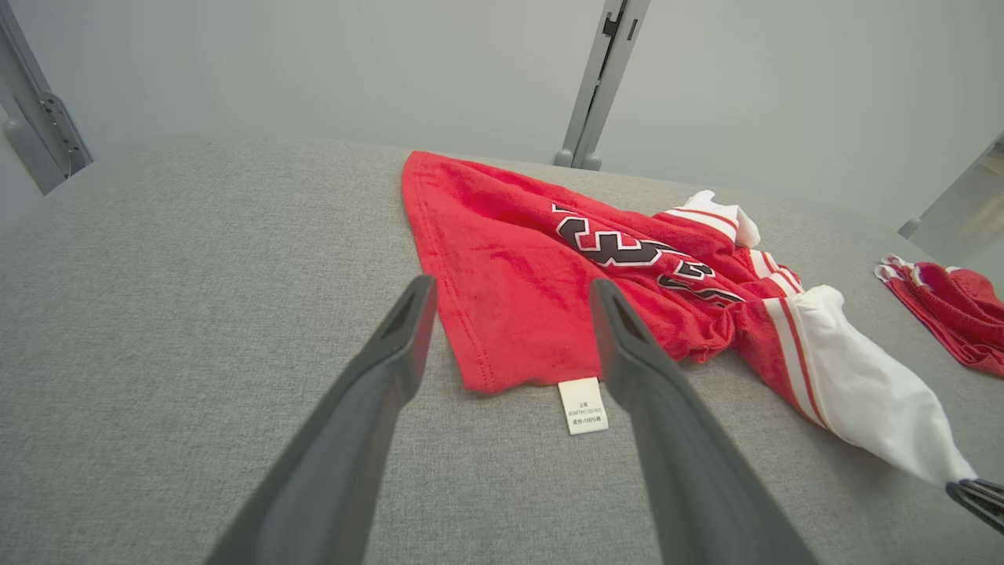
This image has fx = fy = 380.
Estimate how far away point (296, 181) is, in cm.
34.9
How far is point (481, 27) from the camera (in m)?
0.655
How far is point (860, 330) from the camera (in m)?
0.337
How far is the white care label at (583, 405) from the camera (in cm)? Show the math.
Actual span ~ 3.0 cm
Edge pixels: (577, 379), (589, 431)
Apparent span = sqrt((589 - 577)**2 + (431 - 379)**2) = 53 px
Distance = focal length * actual span / apparent span = 380 * 3.0 / 53 = 21.5 cm
